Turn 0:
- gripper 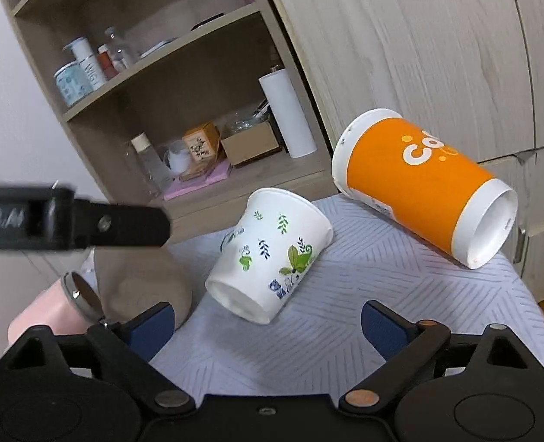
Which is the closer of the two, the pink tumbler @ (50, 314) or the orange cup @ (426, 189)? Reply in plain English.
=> The orange cup is nearer the lens.
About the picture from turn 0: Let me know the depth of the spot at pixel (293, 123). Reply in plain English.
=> 61.0 cm, roughly.
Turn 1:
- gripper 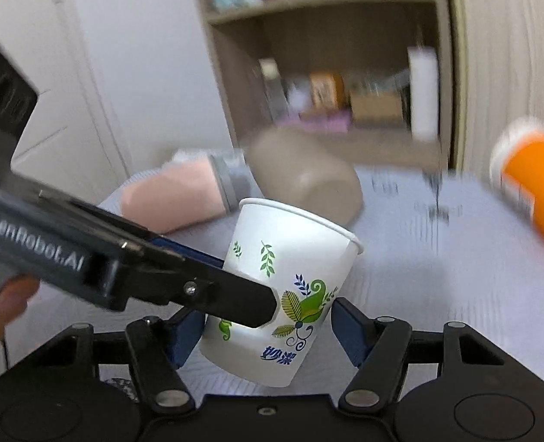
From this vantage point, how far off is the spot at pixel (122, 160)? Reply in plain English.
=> Somewhere near 139.4 cm.
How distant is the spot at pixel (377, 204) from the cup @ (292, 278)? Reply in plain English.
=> Somewhere around 20.2 cm.
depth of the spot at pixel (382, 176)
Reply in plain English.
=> Looks like 34.2 cm.
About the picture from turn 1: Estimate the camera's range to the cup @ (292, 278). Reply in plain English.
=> About 12.8 cm from the camera.
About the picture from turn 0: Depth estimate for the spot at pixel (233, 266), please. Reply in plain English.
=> The camera is 20.1 cm from the spot at pixel (233, 266).
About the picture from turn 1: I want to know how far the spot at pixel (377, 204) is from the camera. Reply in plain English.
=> The camera is 30.2 cm from the spot at pixel (377, 204).
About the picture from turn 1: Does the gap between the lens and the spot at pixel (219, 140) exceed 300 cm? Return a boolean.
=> False
